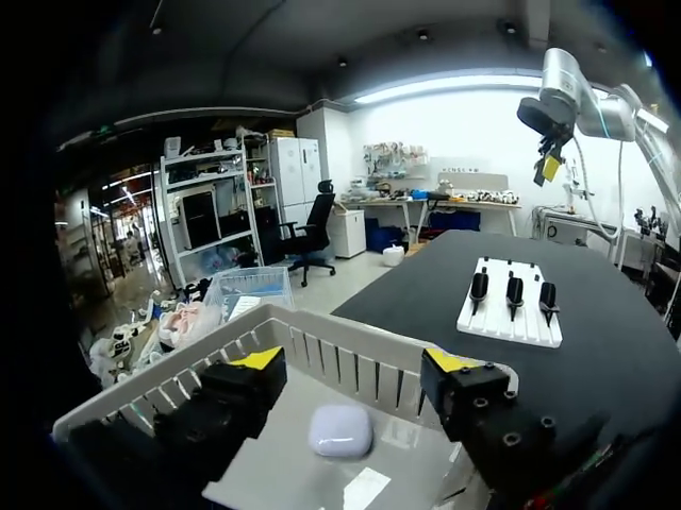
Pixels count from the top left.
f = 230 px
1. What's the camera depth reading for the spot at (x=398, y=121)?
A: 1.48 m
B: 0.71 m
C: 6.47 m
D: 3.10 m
D
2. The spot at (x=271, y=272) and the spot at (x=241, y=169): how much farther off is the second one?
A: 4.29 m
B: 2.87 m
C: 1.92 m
C
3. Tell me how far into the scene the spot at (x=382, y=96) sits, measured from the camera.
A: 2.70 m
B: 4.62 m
A
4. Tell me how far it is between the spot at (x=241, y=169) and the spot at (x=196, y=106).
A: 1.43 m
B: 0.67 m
A
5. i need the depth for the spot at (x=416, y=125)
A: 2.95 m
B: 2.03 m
A
